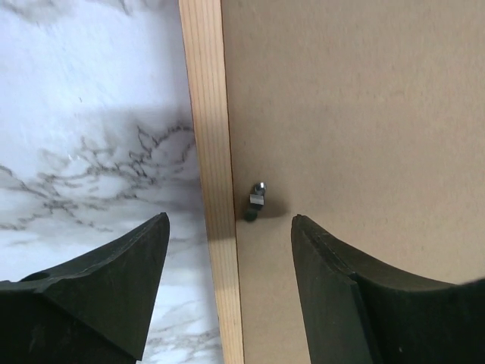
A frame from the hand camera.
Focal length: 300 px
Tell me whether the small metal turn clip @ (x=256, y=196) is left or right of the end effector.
right

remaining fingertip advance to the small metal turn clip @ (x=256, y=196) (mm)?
14 mm

